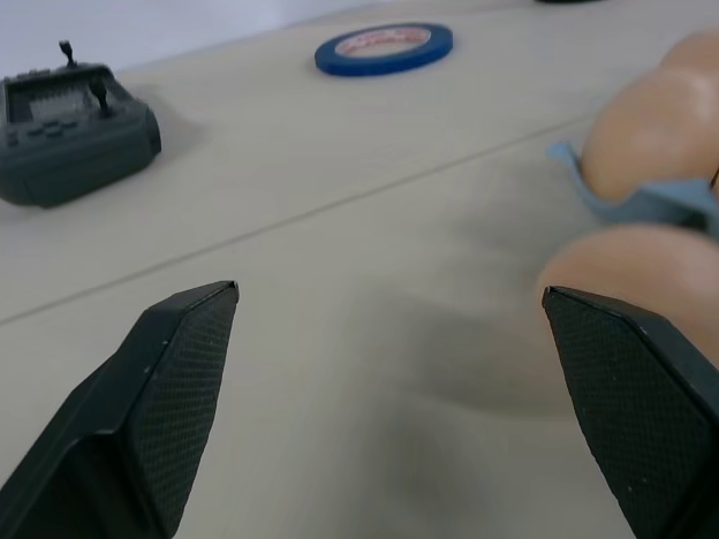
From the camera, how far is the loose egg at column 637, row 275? 10.9 cm.
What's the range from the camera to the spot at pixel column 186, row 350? 7.2 cm.
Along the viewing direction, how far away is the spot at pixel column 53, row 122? 28.0 cm.
